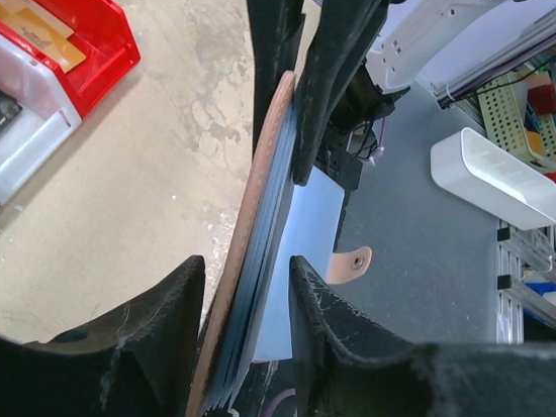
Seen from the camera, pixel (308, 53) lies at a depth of 11.7 centimetres.
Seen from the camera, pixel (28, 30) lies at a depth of 44.2 centimetres.
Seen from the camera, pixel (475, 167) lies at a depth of 83.8 centimetres.
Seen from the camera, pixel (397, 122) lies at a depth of 78.7 centimetres.
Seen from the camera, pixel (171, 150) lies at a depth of 50.3 centimetres.
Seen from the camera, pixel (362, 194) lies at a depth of 66.4 centimetres.
